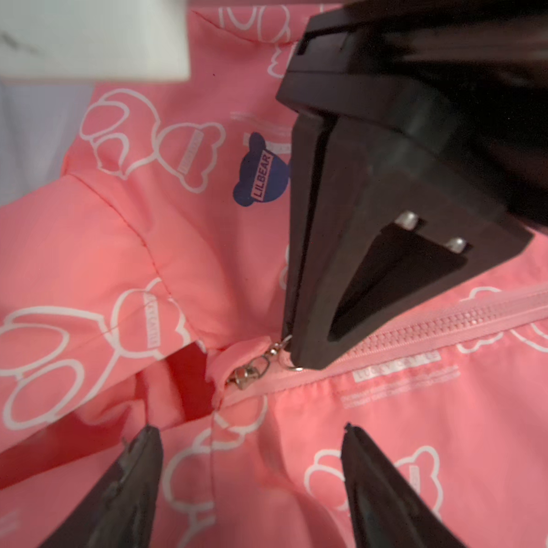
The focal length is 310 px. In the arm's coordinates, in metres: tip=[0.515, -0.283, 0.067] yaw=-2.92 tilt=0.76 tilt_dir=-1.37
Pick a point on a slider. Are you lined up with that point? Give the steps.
Slider: at (242, 376)
Spot straight below the gripper: (259, 426)
Error right in the picture ≈ -0.007 m
Error up in the picture ≈ 0.019 m
Picture right, in the arm's axes = (cos(yaw), sin(yaw)) = (cos(-2.92), sin(-2.92)) = (-0.976, -0.220)
Picture up, in the arm's axes = (-sin(yaw), cos(yaw)) = (0.220, -0.976)
Move = error right × picture right + error up × picture up = -0.007 × (-0.976, -0.220) + 0.019 × (0.220, -0.976) = (0.011, -0.017) m
Target = tip + move = (0.515, -0.283) + (0.011, -0.017) = (0.526, -0.300) m
Length of the move = √(0.011² + (-0.017)²) = 0.02025 m
Lined up (within 0.02 m)? 0.02025 ≥ 0.02, so no
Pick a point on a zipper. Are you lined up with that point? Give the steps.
Zipper: at (490, 308)
Spot straight below the gripper: (259, 426)
Error right in the picture ≈ 0.109 m
Error up in the picture ≈ 0.045 m
Picture right, in the arm's axes = (cos(yaw), sin(yaw)) = (cos(-2.92), sin(-2.92)) = (-0.976, -0.220)
Picture up, in the arm's axes = (-sin(yaw), cos(yaw)) = (0.220, -0.976)
Move = error right × picture right + error up × picture up = 0.109 × (-0.976, -0.220) + 0.045 × (0.220, -0.976) = (-0.096, -0.068) m
Target = tip + move = (0.515, -0.283) + (-0.096, -0.068) = (0.419, -0.351) m
Length of the move = √((-0.096)² + (-0.068)²) = 0.118 m
Lined up (within 0.02 m)? 0.118 ≥ 0.02, so no
